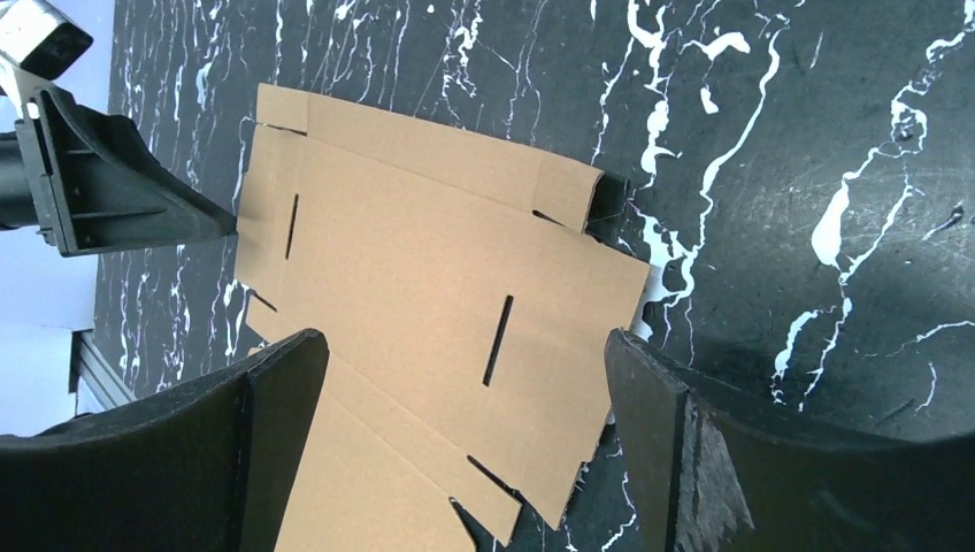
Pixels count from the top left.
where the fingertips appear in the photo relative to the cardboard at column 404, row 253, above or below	below
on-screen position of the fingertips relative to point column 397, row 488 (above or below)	above
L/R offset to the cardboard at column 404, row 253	1.6 in to the left
